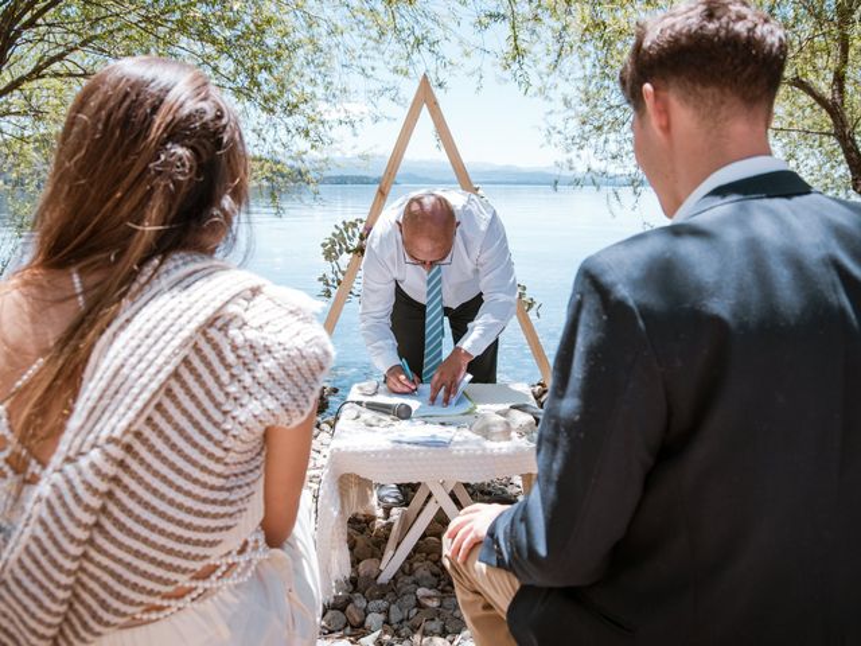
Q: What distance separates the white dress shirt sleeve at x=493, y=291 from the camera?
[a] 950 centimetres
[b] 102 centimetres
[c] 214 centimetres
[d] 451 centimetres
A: d
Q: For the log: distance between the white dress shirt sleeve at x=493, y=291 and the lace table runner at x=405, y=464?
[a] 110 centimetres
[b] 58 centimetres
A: a
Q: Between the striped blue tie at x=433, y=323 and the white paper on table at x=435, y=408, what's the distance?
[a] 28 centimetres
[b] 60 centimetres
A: b
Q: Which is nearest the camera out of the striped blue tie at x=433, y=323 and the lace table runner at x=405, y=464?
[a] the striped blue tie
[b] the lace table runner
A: b
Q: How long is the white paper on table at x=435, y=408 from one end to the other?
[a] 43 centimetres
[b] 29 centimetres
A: b
